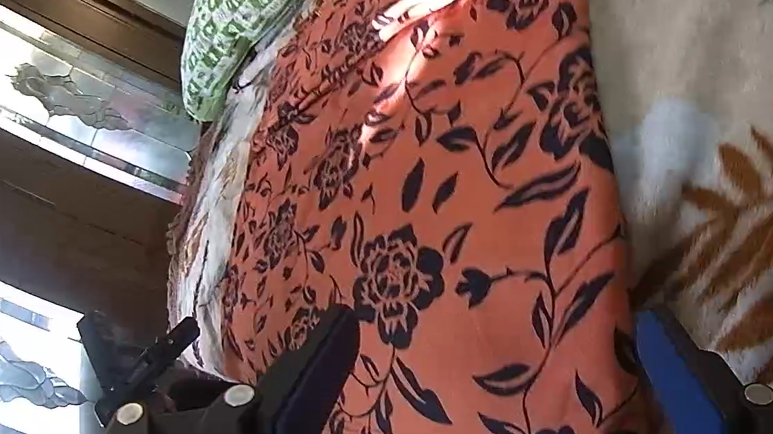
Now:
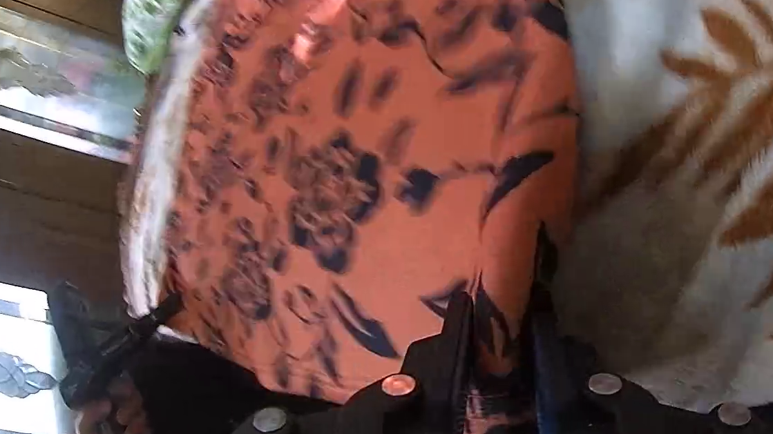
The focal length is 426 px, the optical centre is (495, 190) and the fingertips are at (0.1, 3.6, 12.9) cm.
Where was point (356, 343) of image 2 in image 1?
[412, 408]
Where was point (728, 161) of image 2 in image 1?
[730, 280]
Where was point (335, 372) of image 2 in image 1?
[390, 431]
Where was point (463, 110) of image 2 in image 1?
[517, 222]
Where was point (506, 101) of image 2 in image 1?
[557, 222]
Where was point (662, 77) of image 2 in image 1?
[682, 207]
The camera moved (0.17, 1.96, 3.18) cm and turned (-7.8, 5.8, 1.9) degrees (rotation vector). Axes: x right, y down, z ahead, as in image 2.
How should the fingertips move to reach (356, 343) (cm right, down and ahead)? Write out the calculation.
In image 1: (412, 408)
Lens distortion: too large to triangulate
Depth by eye ~ 18.0 cm
Right of the camera ~ -6.4 cm
Down from the camera ~ 7.0 cm
Offset = (right, down, depth) - fingertips = (-6.4, 7.0, 18.0) - (0.1, 3.6, 12.9) = (-6.5, 3.4, 5.1) cm
Between the fingers? no
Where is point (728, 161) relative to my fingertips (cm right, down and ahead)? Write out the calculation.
In image 1: (730, 280)
Lens distortion: too large to triangulate
Depth by eye ~ 10.9 cm
Right of the camera ~ 6.7 cm
Down from the camera ~ -0.8 cm
Offset = (right, down, depth) - fingertips = (6.7, -0.8, 10.9) - (0.1, 3.6, 12.9) = (6.6, -4.4, -2.0) cm
Between the fingers? no
